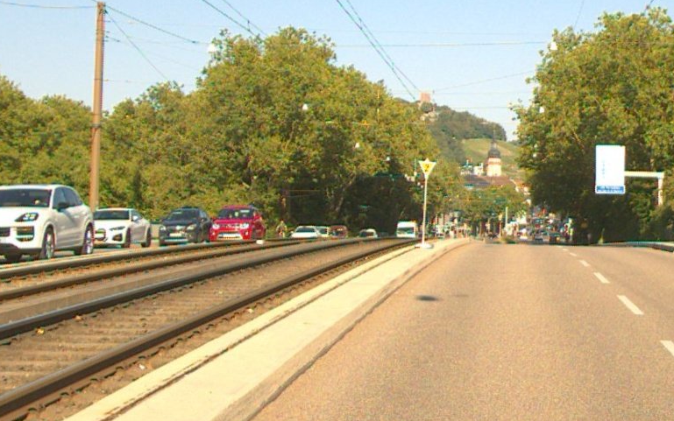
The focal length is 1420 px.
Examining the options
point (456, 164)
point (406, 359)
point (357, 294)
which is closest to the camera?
point (406, 359)

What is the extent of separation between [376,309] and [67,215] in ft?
57.7

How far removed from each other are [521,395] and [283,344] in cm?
248

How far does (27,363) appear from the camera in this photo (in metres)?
12.1

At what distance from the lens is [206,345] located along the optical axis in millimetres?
13194

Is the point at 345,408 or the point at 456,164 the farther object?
the point at 456,164

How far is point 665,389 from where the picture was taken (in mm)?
10405

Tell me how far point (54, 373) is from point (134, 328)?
333cm

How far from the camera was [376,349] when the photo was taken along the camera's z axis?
42.2ft

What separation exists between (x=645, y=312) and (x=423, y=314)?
2.67m

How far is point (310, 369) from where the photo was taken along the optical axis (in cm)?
1141

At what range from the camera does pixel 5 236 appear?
31829 mm

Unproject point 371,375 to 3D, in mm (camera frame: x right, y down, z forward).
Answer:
(274, 1234, 11201)

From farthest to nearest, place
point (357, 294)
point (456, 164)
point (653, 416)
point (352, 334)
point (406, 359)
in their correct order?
point (456, 164)
point (357, 294)
point (352, 334)
point (406, 359)
point (653, 416)

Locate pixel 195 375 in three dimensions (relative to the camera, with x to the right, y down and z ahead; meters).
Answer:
(-0.96, 1.08, 10.01)

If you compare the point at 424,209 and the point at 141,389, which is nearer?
the point at 141,389

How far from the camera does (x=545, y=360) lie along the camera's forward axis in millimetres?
12058

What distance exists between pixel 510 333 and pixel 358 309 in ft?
6.47

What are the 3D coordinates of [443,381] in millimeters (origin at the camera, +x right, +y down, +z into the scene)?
(813, 1257, 10926)

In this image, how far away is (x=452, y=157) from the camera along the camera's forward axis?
33048mm

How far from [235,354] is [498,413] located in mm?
2410

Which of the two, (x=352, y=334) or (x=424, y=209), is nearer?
(x=352, y=334)

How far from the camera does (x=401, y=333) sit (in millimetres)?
14214
